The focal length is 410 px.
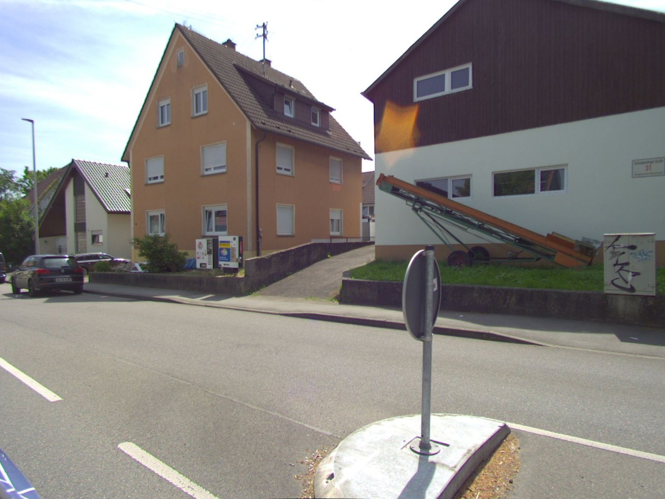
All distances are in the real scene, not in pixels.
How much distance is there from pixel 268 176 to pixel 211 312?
30.3 ft

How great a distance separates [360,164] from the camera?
25143 millimetres

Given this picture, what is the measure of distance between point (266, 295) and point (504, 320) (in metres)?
7.25

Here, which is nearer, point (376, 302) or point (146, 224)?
point (376, 302)

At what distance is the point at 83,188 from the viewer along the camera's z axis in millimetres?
30520

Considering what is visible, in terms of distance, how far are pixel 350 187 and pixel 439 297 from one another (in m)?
15.7

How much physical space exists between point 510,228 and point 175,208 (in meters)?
16.4

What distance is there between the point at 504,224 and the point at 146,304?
35.3 ft

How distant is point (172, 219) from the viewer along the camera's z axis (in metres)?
21.1

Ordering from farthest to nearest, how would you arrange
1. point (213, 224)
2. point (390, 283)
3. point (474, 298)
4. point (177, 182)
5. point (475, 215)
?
point (177, 182) > point (213, 224) > point (475, 215) > point (390, 283) > point (474, 298)

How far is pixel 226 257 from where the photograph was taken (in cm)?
1364

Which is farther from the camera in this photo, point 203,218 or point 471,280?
point 203,218

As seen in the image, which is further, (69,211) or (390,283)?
(69,211)

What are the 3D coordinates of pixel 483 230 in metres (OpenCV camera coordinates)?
(3.99, -0.48, 11.03)

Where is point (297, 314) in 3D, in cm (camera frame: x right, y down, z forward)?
(-82, 147, 963)

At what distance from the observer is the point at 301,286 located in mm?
13228

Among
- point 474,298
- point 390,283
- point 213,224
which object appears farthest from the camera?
point 213,224

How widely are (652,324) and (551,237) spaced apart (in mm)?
3434

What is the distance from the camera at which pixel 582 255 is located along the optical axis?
971 cm

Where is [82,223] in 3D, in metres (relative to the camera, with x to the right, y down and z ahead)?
(-19.09, -1.95, 31.12)

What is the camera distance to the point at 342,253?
18283 mm

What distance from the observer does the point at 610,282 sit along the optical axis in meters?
8.02

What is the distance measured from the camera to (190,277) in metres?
15.0
